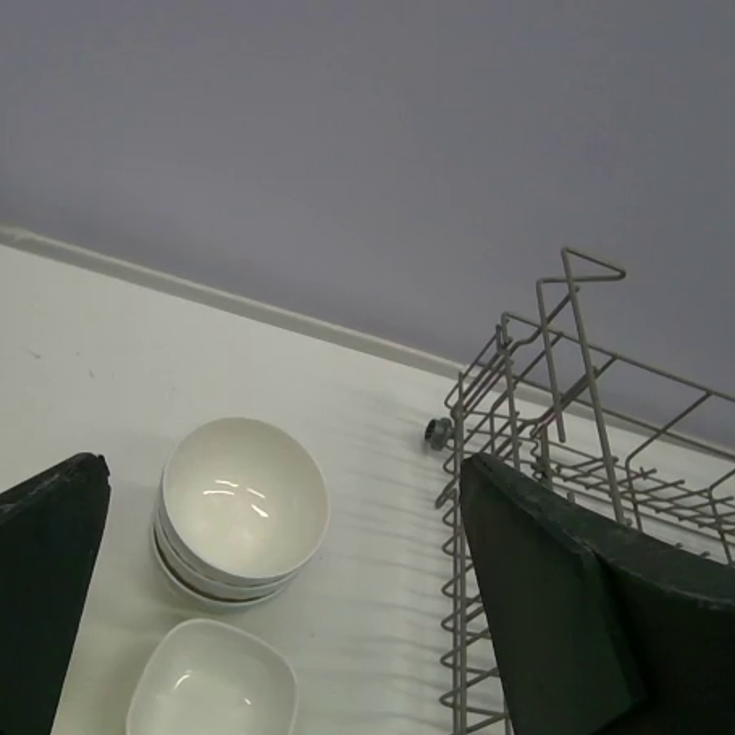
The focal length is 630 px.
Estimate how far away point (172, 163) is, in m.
0.604
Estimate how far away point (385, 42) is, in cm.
51.4
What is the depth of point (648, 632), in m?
0.069
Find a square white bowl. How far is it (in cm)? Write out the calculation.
Position in the image: (212, 708)
Edges: (131, 697), (296, 697)
Size in the image = 296 - 131 = 165 px
Physical size ≈ 10.7 cm
Distance = focal length · physical size / size in the image = 630 · 10.7 / 165 = 40.9 cm
